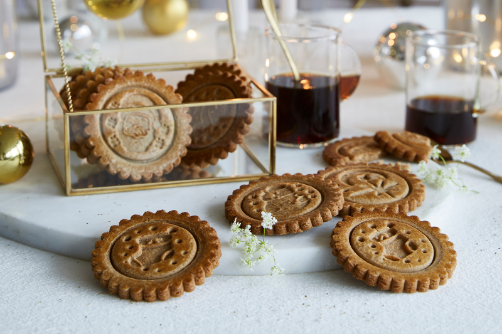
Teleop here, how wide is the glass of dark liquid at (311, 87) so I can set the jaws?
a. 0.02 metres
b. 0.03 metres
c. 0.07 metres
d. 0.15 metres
c
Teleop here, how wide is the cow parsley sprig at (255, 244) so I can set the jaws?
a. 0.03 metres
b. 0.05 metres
a
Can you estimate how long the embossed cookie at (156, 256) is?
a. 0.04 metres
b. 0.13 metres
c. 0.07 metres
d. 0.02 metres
c
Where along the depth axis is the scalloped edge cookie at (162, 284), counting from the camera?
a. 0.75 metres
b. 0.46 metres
b
